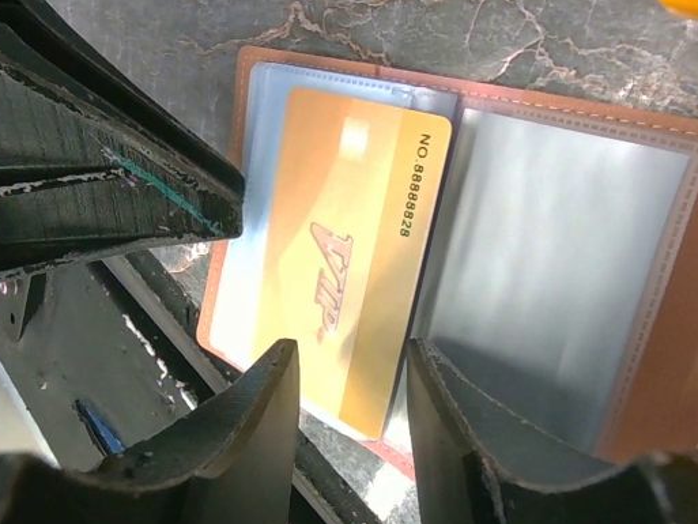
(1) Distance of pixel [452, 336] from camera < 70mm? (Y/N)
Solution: N.
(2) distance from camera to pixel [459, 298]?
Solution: 144mm.
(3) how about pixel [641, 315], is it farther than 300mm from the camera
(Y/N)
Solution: N.
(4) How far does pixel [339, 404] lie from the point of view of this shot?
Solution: 168mm.
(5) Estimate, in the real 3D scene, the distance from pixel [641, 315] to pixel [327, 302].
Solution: 82mm.
